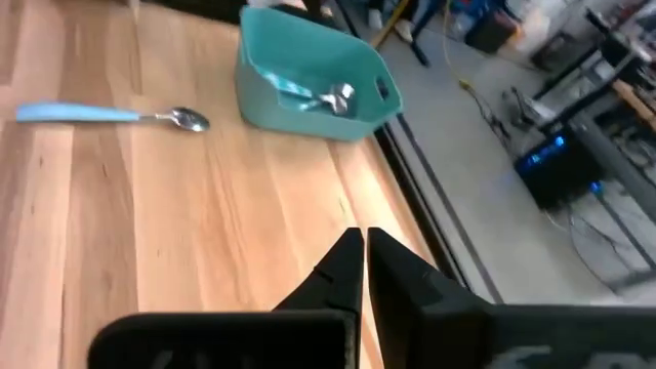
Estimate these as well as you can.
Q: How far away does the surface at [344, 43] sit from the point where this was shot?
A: 476 millimeters.
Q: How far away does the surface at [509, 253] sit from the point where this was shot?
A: 2047 millimeters.
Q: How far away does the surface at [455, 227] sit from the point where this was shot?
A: 1931 millimeters.
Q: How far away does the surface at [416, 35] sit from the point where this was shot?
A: 3100 millimeters.
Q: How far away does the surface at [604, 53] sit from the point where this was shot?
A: 2769 millimeters.
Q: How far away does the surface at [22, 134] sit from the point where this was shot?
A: 269 millimeters.
